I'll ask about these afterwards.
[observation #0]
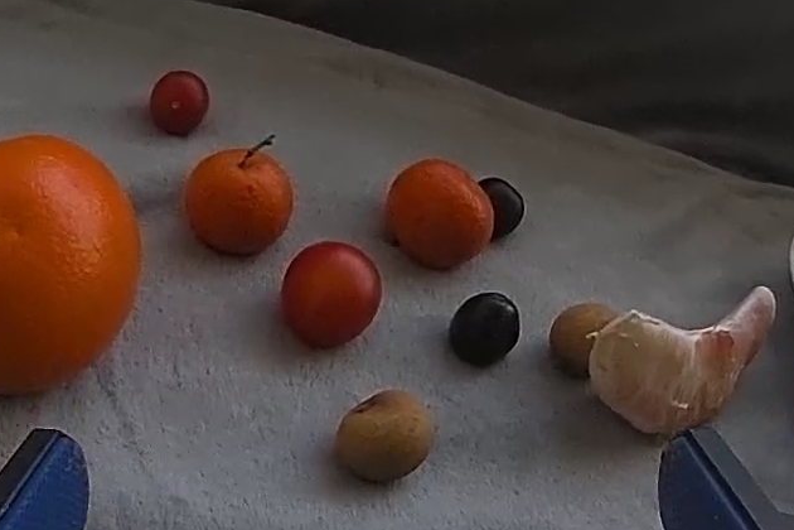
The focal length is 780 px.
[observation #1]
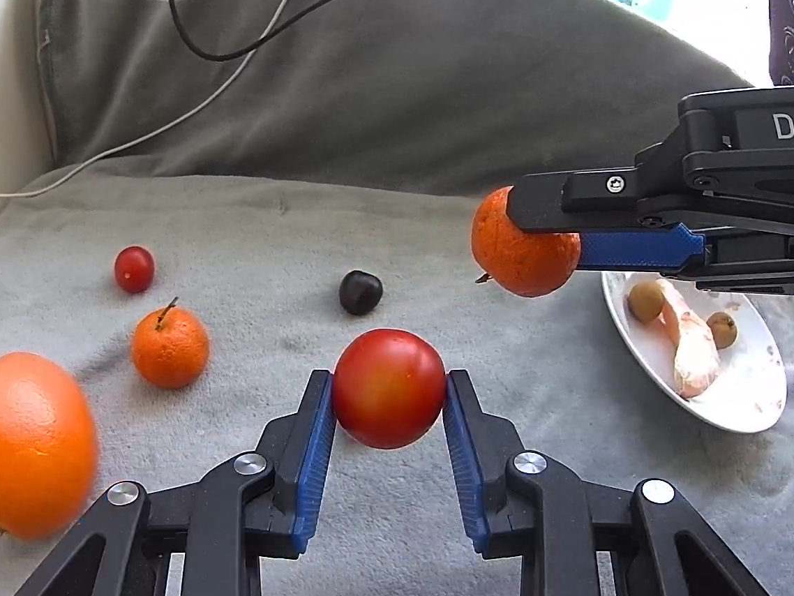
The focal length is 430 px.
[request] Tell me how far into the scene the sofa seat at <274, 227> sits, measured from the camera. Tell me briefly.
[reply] The camera sees the sofa seat at <274, 227> at a depth of 27.1 centimetres.
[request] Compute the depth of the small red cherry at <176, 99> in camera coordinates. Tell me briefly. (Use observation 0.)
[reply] The small red cherry at <176, 99> has a depth from the camera of 29.5 centimetres.
